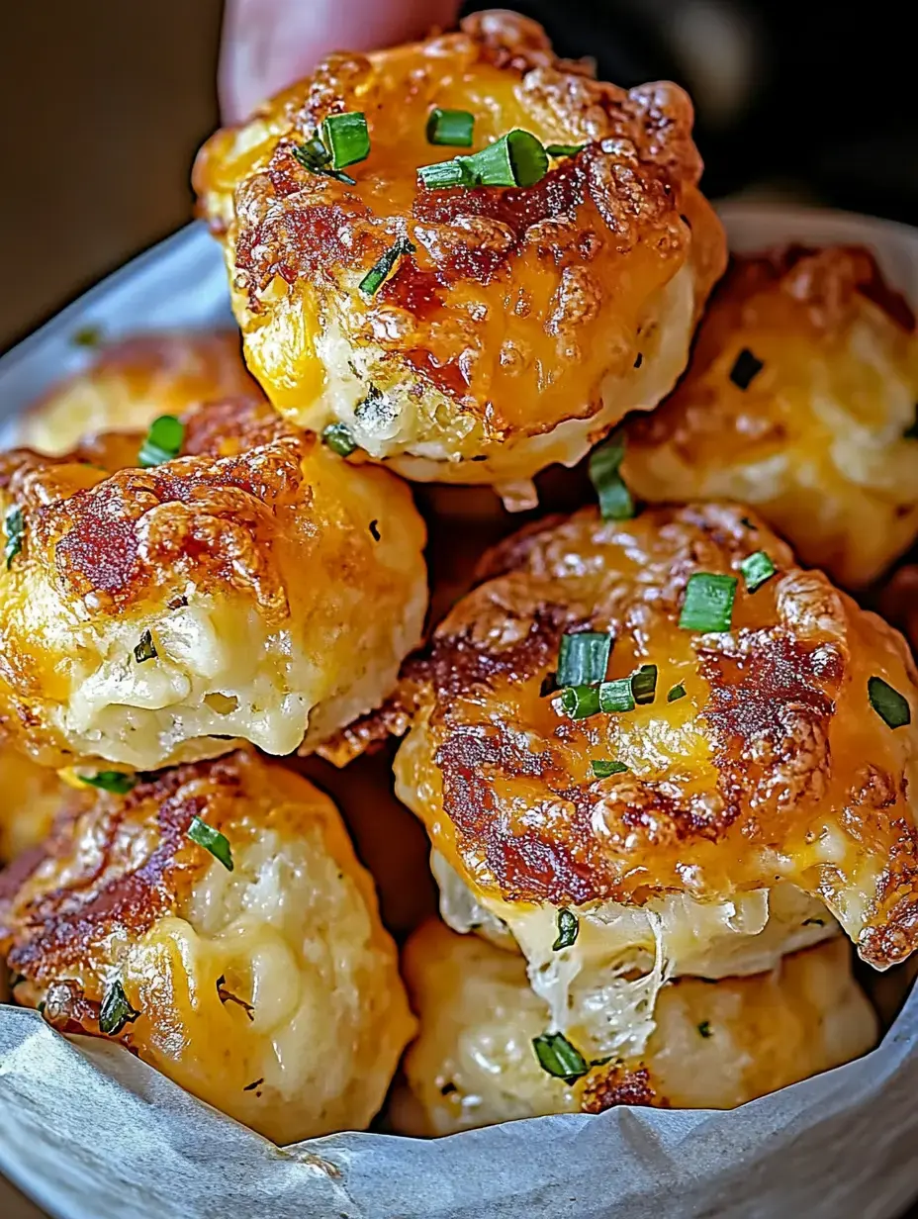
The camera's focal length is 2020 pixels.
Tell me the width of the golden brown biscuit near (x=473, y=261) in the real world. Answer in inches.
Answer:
Approx. 1.8 in.
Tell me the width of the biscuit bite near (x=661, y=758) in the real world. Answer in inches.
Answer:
Approx. 1.9 in.
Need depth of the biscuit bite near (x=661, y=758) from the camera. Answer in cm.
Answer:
Approx. 18.2 cm.
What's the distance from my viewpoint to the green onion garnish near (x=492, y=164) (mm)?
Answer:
Approx. 187 mm.
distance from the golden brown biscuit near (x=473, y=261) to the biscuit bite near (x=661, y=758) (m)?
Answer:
Approx. 0.048 m.
